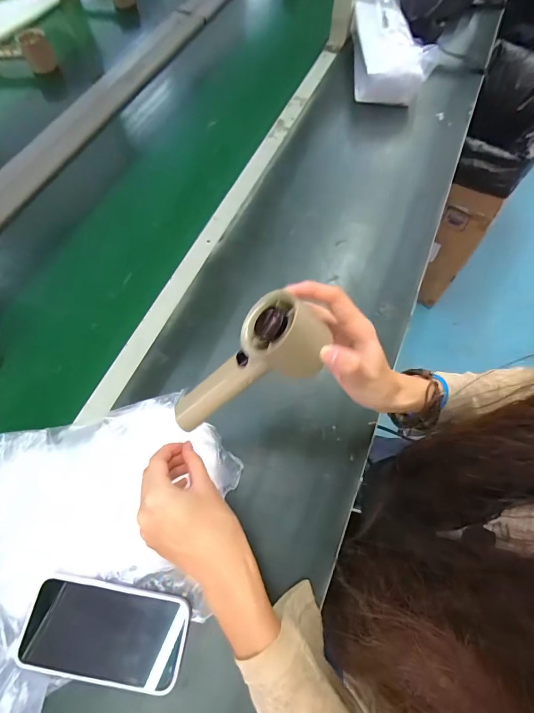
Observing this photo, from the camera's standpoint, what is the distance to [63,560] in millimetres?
357

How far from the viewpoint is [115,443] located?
416mm

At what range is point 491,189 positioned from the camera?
37.72 inches

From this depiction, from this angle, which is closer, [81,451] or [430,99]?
[81,451]

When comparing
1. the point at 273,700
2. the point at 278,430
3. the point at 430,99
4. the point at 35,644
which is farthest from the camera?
the point at 430,99

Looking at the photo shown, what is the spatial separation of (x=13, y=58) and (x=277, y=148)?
22.44 inches

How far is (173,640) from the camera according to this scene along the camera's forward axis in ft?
1.10

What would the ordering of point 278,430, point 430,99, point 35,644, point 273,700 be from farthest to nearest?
1. point 430,99
2. point 278,430
3. point 35,644
4. point 273,700

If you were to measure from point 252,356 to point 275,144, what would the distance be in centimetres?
54.1

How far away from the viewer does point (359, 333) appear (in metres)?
0.31

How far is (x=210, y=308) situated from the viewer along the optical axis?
494 mm

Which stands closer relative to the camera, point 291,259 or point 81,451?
point 81,451

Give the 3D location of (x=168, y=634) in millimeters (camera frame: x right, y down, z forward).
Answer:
(-93, 262, 336)

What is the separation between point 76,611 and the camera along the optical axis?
0.34 meters

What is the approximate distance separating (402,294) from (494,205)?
2.255 ft

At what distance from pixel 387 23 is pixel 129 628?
103.5 cm

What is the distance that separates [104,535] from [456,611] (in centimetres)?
32.6

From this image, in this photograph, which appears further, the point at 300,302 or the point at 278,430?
the point at 278,430

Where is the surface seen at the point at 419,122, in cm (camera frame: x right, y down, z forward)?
(29.6, -45.6, 72.2)

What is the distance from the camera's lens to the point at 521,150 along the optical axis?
0.90m

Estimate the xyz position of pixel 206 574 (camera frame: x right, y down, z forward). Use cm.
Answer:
(-4.8, 17.3, 28.5)

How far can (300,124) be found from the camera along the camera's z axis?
2.232 feet

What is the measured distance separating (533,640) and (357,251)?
501mm
